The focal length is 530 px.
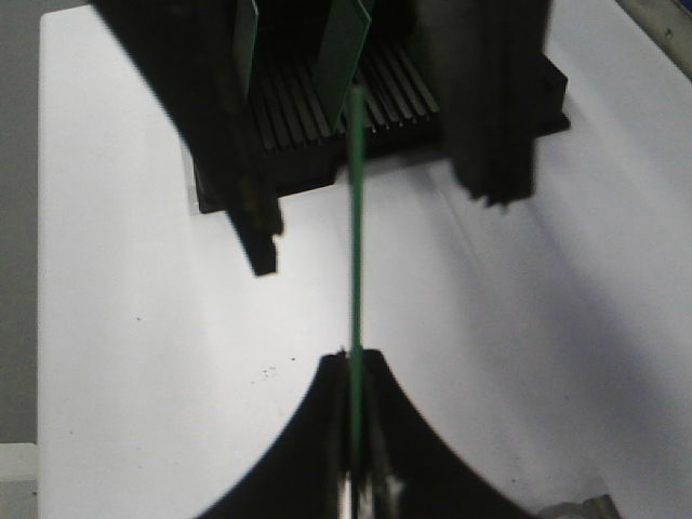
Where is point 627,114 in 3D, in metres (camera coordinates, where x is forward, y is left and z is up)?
(0.394, -0.209, 0.098)

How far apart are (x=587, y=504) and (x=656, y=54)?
35.3 cm

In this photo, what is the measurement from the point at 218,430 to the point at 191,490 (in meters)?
0.03

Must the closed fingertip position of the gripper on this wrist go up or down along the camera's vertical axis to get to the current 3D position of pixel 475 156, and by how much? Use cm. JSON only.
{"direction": "up", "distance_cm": 4.9}

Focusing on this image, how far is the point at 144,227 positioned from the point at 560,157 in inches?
11.31

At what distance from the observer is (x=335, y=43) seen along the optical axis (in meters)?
0.34

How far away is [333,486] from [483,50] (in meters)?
0.07

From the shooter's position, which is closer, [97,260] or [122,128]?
[97,260]

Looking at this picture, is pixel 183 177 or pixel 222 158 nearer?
pixel 222 158

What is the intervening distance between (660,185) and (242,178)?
1.158ft

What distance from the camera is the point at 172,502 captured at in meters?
0.26

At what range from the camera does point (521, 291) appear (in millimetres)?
320

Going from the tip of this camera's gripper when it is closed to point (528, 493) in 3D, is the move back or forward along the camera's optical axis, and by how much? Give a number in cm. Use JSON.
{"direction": "forward", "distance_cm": 14.5}

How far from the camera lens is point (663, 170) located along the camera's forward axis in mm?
365

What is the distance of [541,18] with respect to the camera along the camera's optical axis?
0.286ft

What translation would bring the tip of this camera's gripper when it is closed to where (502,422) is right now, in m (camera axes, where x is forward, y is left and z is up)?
(0.163, -0.080, -0.059)

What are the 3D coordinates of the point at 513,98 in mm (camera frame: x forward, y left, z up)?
(92, -29, 25)

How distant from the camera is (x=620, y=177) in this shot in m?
0.36

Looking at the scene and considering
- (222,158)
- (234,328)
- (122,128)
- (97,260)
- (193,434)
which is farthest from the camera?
(122,128)

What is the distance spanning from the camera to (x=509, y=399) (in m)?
0.29

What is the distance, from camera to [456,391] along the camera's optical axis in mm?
289

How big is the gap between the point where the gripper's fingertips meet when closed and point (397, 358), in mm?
188

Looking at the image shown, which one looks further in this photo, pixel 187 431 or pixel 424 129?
pixel 424 129

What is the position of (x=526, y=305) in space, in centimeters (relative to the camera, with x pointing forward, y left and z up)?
(31.5, -10.8, -3.4)

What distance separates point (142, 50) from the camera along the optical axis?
0.256 feet

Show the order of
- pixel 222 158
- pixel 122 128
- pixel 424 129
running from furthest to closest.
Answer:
pixel 122 128 → pixel 424 129 → pixel 222 158

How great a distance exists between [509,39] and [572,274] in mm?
268
